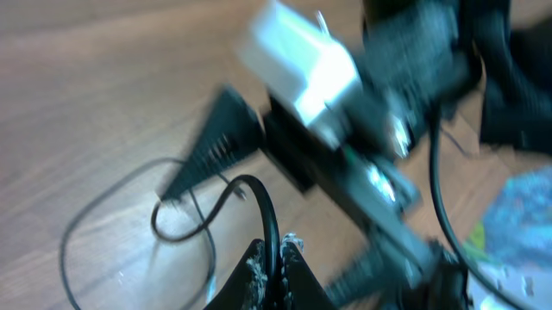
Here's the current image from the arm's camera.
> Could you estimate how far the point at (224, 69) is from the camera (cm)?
Estimated at 60 cm.
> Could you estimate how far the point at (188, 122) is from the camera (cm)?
Estimated at 52 cm.
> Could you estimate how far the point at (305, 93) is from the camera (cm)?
Estimated at 10 cm.
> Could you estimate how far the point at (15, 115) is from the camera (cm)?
Estimated at 43 cm.
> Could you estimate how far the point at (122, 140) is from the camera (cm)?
Estimated at 47 cm.
